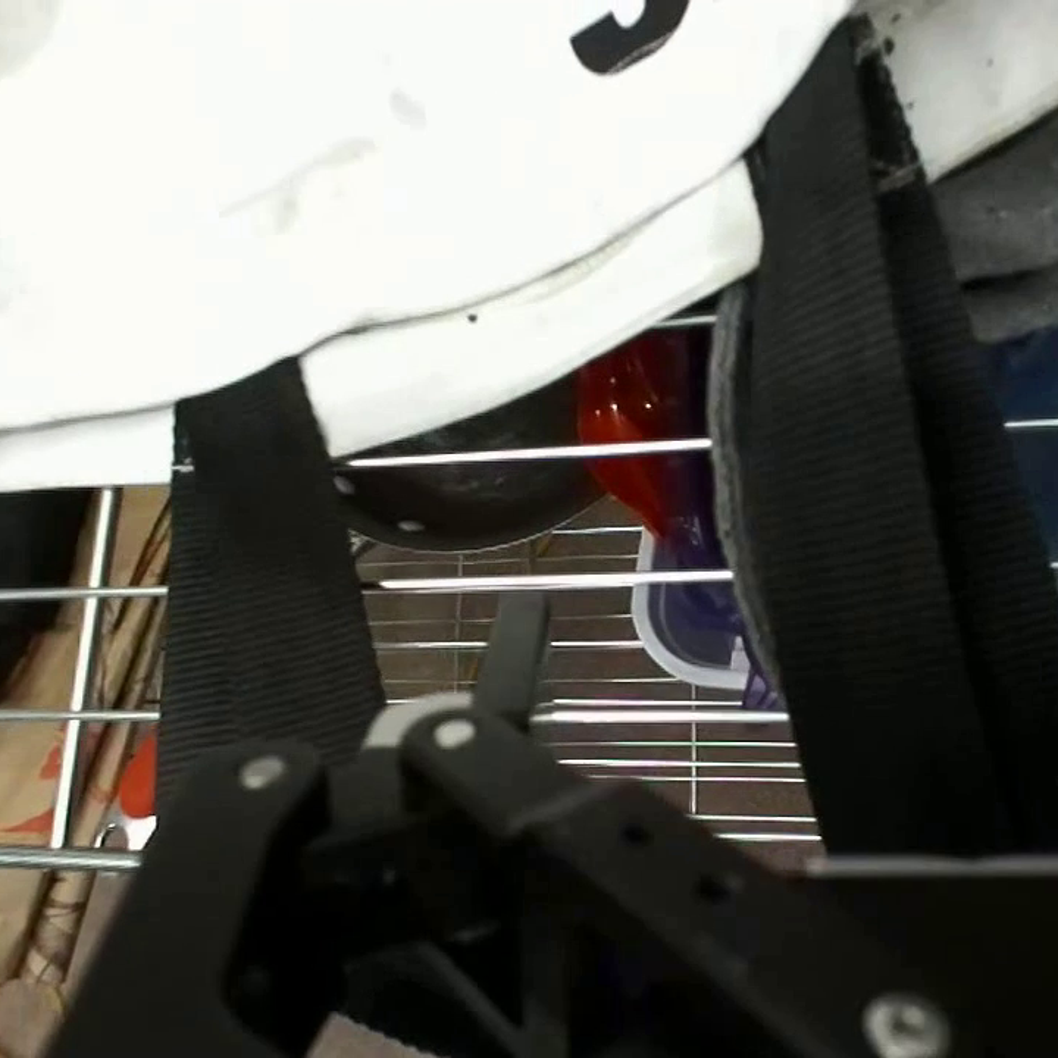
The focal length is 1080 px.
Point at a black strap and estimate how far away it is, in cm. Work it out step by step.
Pixel: (894, 534)
Opposite edges: (741, 497), (1003, 427)
Span in the image = sqrt((1003 - 741)**2 + (497 - 427)**2) = 271 px
Actual span ~ 4.5 cm
Depth = focal length * actual span / span in the image = 1080 * 4.5 / 271 = 17.9 cm
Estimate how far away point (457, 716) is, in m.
0.119
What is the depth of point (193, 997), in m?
0.080
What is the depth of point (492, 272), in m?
0.247
